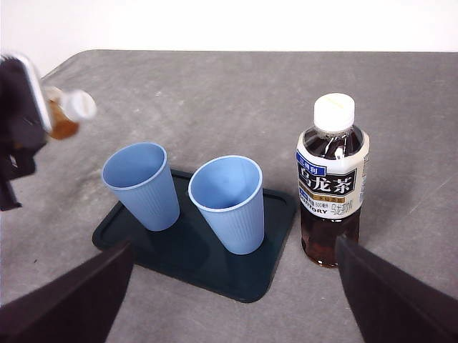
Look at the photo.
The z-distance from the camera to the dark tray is 0.40 metres.
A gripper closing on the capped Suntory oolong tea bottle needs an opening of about 0.06 metres.
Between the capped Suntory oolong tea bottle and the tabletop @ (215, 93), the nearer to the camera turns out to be the capped Suntory oolong tea bottle.
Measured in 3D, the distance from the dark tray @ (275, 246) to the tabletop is 0.39 metres.
